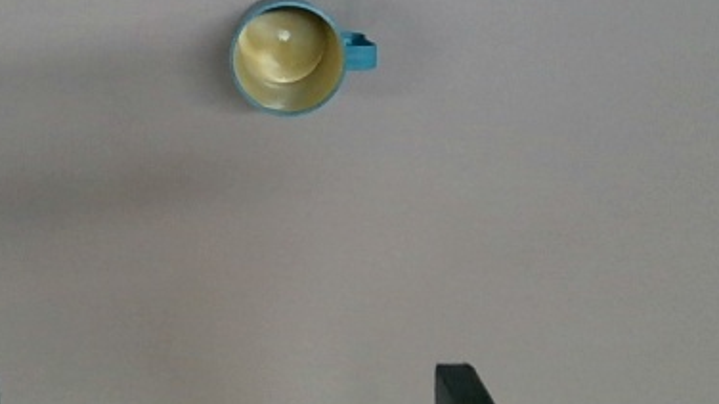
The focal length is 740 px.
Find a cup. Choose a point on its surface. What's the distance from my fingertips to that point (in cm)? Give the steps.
Where the fingertips would meet: pixel (217, 380), depth ≈ 16.4 cm
Cup: pixel (289, 58), depth ≈ 61.2 cm
Ahead = object depth - fingertip depth = 61.2 - 16.4 = 44.8 cm
Right of the fingertips ≈ 3.0 cm
Down from the fingertips ≈ -10.2 cm
Straight-line distance = √(ahead² + right² + down²) = √(44.8² + 3.0² + (-10.2)²) = 46.0 cm
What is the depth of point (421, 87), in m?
0.62
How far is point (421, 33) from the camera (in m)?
0.61
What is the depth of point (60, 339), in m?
0.68
